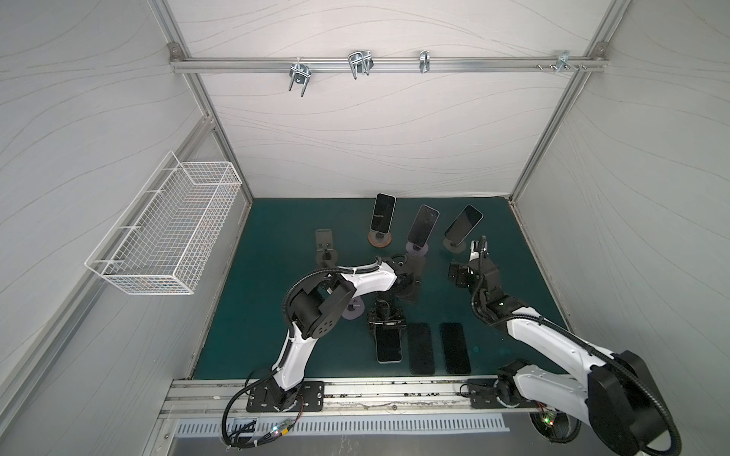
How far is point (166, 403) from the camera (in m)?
0.746
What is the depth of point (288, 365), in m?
0.597
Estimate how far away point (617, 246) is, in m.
0.761
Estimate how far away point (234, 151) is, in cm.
108.7
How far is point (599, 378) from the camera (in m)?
0.421
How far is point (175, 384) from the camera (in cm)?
78.1
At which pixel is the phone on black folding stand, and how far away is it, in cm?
(457, 355), 82.2 cm
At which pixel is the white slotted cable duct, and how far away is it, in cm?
(482, 424), 71.4 cm
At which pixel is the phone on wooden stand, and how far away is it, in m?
(386, 202), 1.008 m
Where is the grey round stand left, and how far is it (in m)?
(326, 257), 1.058 m
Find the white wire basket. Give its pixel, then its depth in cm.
(163, 247), 69.1 cm
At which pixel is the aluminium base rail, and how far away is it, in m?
(188, 398), 0.763 m
